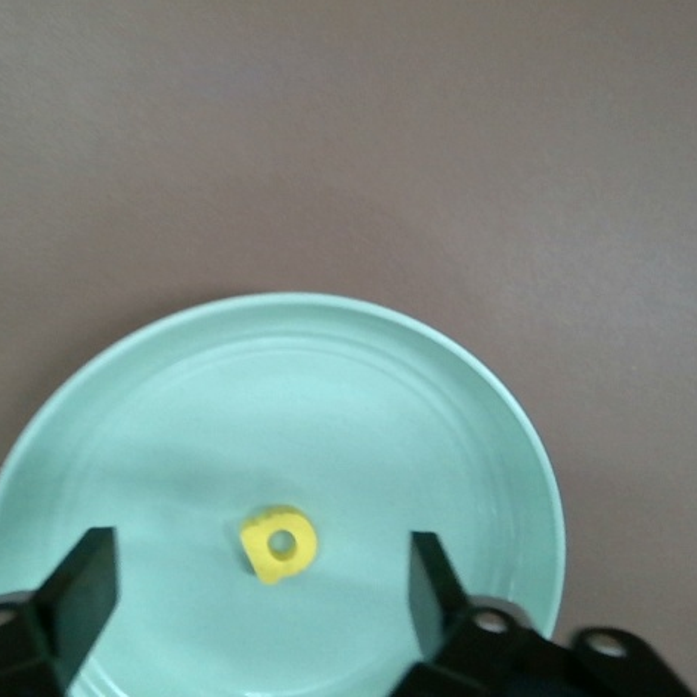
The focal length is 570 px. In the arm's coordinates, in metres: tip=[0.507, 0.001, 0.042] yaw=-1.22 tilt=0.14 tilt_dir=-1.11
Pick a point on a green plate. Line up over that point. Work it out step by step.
Green plate: pixel (316, 372)
Going straight down, the gripper lands at: (257, 498)
Gap right in the image ≈ 0.021 m
Gap up in the image ≈ 0.047 m
Image right, in the arm's axes = (cos(yaw), sin(yaw)) = (cos(-1.22), sin(-1.22)) = (0.344, -0.939)
Image up, in the arm's axes = (-sin(yaw), cos(yaw)) = (0.939, 0.344)
Move = gap right × image right + gap up × image up = 0.021 × (0.344, -0.939) + 0.047 × (0.939, 0.344) = (0.051, -0.004) m
Target = tip + move = (0.507, 0.001) + (0.051, -0.004) = (0.558, -0.003) m
Distance to move = √(0.051² + (-0.004)²) = 0.051 m
Already lined up (within 0.02 m)? 0.051 ≥ 0.02, so no
